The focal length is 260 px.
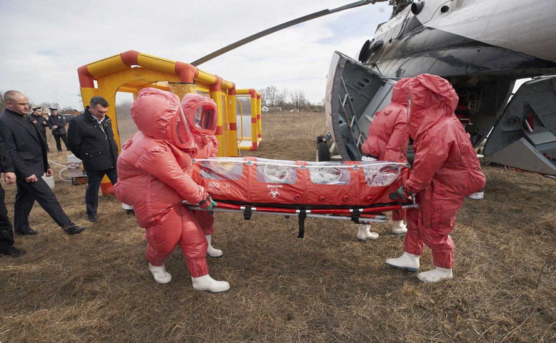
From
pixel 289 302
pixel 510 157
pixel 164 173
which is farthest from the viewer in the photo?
pixel 510 157

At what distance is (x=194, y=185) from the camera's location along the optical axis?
241 centimetres

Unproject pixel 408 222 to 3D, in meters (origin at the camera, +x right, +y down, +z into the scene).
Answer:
(1.52, 0.59, 3.03)

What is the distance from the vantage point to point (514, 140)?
5.68 metres

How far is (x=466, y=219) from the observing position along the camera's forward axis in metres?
4.47

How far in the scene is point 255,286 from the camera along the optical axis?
2906 mm

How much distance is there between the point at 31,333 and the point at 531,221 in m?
6.68

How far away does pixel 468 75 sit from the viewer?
15.7 ft

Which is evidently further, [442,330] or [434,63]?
[434,63]

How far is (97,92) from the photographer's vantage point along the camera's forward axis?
5.43 m

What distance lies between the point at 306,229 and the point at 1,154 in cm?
420

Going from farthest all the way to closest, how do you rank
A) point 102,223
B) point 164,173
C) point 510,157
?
point 510,157 → point 102,223 → point 164,173

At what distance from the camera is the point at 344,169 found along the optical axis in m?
2.82

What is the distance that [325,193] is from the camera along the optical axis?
267 cm

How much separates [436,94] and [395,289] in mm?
2046

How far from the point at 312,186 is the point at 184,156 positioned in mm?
1302

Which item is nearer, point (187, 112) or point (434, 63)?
point (187, 112)

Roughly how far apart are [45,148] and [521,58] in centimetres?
752

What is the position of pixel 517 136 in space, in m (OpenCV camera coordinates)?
(5.22, -0.76, 5.67)

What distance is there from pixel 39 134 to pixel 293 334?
176 inches

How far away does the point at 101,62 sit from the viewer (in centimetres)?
504

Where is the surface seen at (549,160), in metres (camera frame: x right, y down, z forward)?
(5.45, -0.21, 5.22)
